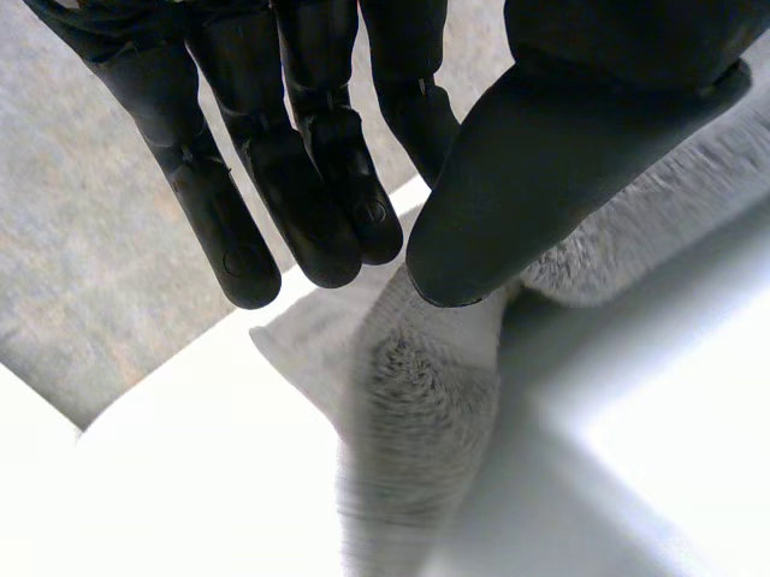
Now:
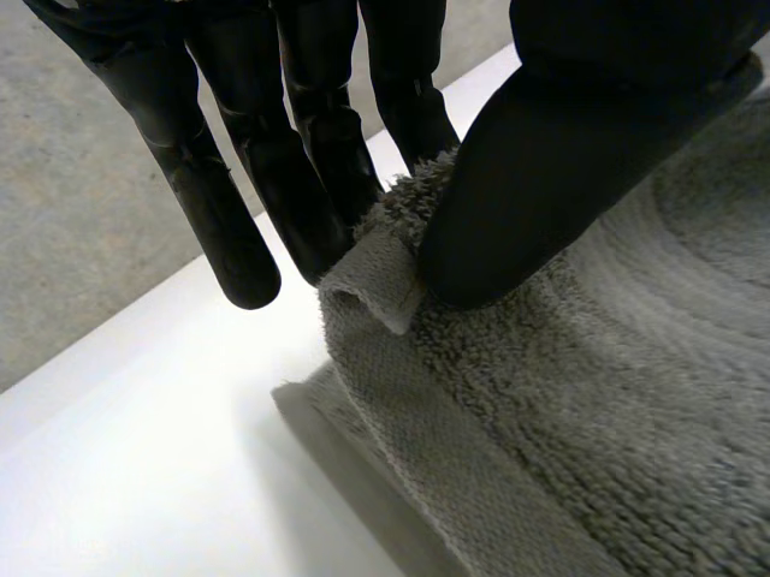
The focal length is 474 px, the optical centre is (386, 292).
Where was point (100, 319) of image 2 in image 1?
[221, 316]
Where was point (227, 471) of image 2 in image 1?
[318, 431]
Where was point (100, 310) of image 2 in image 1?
[221, 309]
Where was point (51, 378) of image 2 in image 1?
[183, 363]
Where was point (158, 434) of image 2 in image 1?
[265, 404]
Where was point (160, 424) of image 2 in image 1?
[267, 397]
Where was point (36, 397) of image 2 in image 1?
[173, 378]
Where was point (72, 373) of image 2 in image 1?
[200, 359]
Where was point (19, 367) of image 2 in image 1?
[160, 355]
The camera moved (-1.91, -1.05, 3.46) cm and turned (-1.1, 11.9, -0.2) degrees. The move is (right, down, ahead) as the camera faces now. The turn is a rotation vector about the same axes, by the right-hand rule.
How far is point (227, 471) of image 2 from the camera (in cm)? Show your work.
Match in image 1: (318, 431)
Lens distortion: small
Without the rotation = (318, 431) rotated by (1.1, -11.9, 0.2) degrees = (213, 428)
Disparity in y = 428 - 471 = -43 px
Pixels from centre = 428 - 292 = 136 px
Depth = (focal length * move down - pixels from centre * move ahead) / disparity = (474 * (-1.05) - 136 * 3.46) / (-43) = (-497.7 - 470.56) / (-43) = -968.26 / (-43) = 22.5 cm
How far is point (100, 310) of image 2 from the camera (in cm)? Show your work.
Match in image 1: (221, 309)
Lens distortion: small
Without the rotation = (221, 309) rotated by (1.1, -11.9, 0.2) degrees = (100, 300)
Disparity in y = 300 - 310 = -10 px
Pixels from centre = 300 - 292 = 8 px
Depth = (focal length * move down - pixels from centre * move ahead) / disparity = (474 * (-1.05) - 8 * 3.46) / (-10) = (-497.7 - 27.68) / (-10) = -525.38 / (-10) = 52.5 cm
